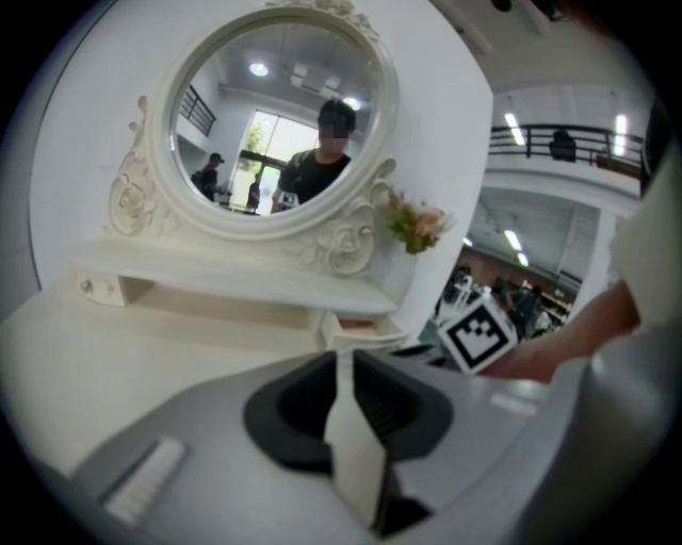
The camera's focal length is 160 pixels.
<question>Looking from the camera, how much further away is the spot at column 464, row 274 than the spot at column 344, row 196?</question>
<answer>409.3 cm</answer>
<question>dist the spot at column 344, row 196 to the spot at column 389, row 143?</question>
<answer>17.5 cm</answer>
<question>Find the depth of the spot at column 295, row 201.</question>
<answer>31.6 cm</answer>
